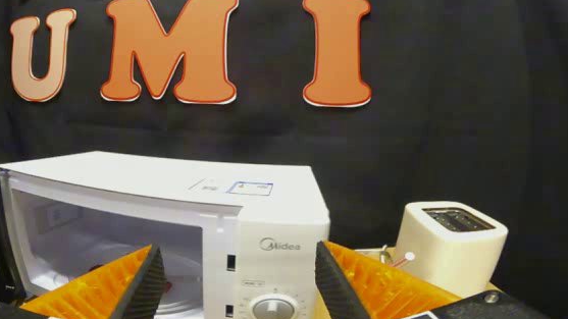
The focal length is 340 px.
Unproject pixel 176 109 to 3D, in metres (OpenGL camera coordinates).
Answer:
(-0.252, 0.130, -0.730)

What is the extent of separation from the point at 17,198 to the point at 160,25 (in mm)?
579

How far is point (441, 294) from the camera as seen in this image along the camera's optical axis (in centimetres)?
10.9

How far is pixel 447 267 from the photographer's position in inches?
15.75

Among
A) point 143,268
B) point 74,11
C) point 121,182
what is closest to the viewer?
point 143,268

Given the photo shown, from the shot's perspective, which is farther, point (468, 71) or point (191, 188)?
point (468, 71)

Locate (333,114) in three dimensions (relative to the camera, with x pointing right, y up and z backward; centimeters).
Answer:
(11.5, 11.2, -72.7)

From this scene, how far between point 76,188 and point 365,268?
30.6cm

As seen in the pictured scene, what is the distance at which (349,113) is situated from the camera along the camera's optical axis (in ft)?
2.385

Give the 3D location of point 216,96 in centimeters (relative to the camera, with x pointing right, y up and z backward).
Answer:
(-15.3, 16.3, -72.0)

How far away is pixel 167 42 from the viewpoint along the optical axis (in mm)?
700

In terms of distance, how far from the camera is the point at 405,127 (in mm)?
730

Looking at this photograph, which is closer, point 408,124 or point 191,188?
point 191,188

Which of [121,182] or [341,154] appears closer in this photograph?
[121,182]

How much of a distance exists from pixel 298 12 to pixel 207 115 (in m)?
0.352

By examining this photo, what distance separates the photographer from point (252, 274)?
28.6 centimetres

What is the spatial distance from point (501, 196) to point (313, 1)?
0.754 metres

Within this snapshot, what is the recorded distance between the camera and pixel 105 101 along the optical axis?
0.730 m

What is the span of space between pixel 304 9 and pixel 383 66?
244 mm

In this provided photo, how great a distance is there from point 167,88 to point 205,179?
0.411 metres

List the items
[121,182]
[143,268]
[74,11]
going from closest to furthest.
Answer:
[143,268]
[121,182]
[74,11]

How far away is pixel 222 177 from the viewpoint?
0.443m

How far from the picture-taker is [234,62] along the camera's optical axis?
0.710m
